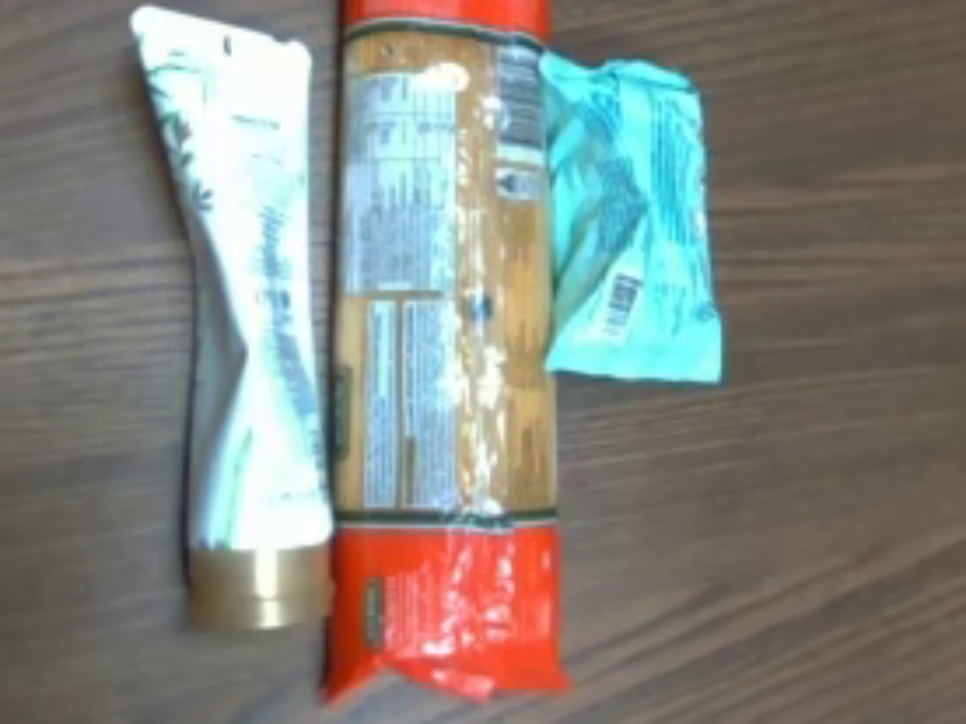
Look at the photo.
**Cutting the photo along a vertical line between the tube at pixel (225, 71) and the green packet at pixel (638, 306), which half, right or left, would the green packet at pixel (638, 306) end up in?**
right

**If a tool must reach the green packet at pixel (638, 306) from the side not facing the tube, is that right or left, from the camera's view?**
right

